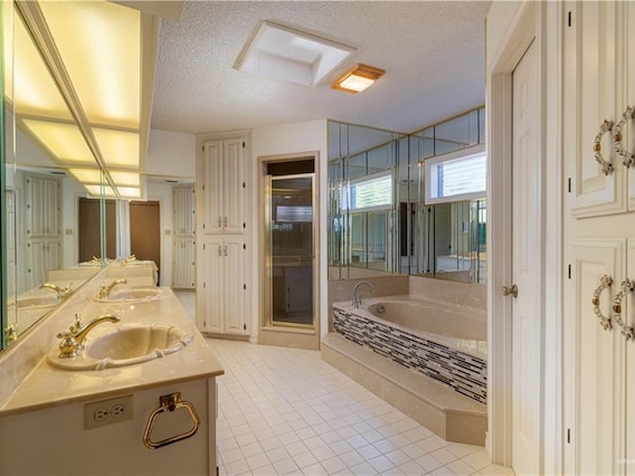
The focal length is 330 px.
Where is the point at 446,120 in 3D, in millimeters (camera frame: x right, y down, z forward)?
(1432, -1305, 3621)

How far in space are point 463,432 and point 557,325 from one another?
1.28 m

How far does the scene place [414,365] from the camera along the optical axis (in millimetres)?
2574

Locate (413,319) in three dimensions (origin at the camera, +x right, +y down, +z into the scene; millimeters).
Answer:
(1076, 911, 3679)

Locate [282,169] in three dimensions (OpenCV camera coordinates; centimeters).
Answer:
(-45, -88, 423)

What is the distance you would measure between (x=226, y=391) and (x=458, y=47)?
3.15 meters

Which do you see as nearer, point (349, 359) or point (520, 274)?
point (520, 274)

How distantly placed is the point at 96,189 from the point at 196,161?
1.91m

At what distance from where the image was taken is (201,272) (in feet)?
14.0

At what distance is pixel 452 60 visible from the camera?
241 centimetres

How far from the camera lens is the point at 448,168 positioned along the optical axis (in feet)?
12.0

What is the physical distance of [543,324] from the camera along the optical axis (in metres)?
1.20

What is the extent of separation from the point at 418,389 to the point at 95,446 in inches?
75.7

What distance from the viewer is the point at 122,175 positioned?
3.40 meters

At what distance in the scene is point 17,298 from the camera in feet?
3.59

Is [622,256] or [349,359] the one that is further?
[349,359]

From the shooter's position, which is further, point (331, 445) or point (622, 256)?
point (331, 445)

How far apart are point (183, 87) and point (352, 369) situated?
2893 millimetres

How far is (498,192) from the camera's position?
180cm

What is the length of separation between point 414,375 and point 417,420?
339 millimetres

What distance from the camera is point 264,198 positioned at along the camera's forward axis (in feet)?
13.4

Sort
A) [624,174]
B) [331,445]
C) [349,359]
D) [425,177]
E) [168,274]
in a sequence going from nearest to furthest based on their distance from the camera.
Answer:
[624,174] → [331,445] → [349,359] → [425,177] → [168,274]

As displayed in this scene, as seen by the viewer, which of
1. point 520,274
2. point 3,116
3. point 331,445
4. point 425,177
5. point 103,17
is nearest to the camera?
point 3,116
